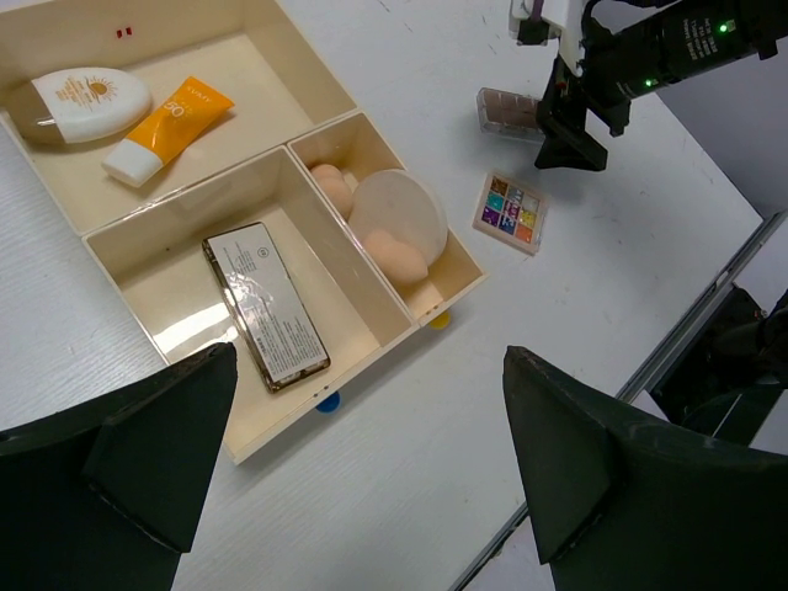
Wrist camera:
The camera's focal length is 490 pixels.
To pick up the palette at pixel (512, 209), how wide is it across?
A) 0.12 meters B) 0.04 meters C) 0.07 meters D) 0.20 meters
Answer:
C
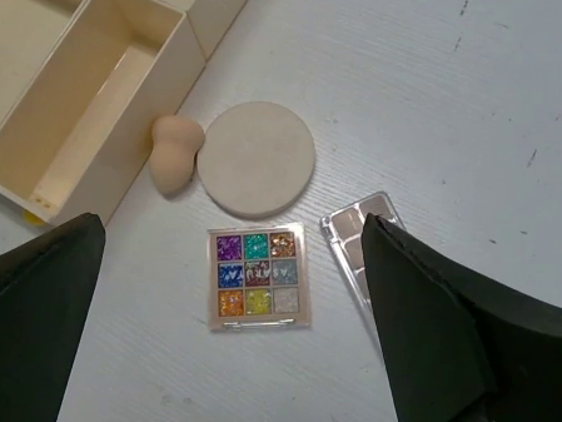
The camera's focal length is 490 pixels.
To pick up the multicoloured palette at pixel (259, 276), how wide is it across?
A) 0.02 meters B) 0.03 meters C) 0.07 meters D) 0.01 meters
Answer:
C
